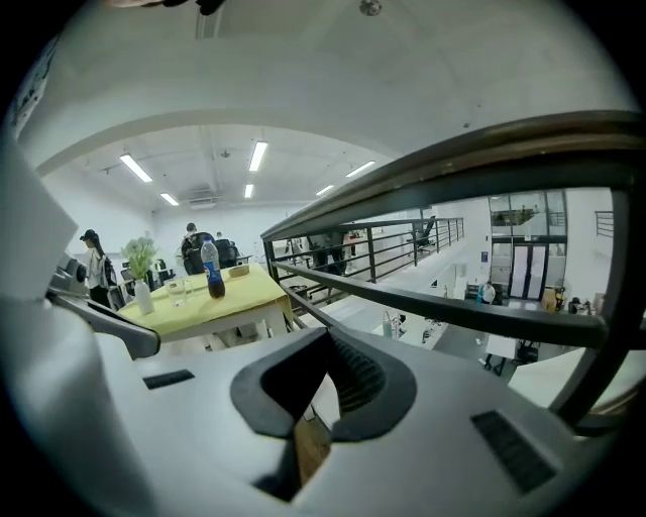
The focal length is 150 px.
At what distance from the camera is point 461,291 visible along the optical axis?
4437mm

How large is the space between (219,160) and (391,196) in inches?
186.59

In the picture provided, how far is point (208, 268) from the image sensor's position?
472 mm

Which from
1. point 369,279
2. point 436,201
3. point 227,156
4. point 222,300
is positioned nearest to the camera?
point 436,201

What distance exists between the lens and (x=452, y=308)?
0.177 meters

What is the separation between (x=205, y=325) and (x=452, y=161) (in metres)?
0.631

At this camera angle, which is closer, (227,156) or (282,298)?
(282,298)

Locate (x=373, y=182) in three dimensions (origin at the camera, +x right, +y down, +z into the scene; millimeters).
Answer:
(77, -119, 235)

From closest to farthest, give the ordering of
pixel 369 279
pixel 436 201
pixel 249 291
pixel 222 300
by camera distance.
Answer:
pixel 436 201 < pixel 222 300 < pixel 249 291 < pixel 369 279

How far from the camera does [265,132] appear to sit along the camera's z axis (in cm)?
267.2

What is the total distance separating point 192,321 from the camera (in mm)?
328

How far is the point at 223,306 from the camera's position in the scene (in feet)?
1.335

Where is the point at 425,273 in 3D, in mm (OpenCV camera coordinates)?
(1702, 339, 2378)

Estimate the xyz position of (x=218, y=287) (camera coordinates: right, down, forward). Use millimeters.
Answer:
(-408, 126, 492)

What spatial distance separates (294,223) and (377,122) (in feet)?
7.709

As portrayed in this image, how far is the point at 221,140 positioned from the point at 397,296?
4218 mm

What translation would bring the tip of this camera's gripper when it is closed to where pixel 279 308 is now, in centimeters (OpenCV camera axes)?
(-15.6, 13.2, 37.7)

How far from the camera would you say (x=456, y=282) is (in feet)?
14.967

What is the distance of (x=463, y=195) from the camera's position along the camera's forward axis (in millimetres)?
138

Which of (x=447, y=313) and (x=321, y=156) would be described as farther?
(x=321, y=156)

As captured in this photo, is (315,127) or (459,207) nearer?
(315,127)

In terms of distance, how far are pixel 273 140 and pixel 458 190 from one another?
4.113 metres

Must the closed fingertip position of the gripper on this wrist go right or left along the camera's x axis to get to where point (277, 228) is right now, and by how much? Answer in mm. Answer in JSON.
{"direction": "left", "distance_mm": 257}

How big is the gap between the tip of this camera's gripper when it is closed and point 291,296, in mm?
798

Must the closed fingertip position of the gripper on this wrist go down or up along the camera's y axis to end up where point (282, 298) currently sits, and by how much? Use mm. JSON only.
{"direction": "down", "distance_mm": 91}

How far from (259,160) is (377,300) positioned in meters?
3.739

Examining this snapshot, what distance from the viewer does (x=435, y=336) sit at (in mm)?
3192
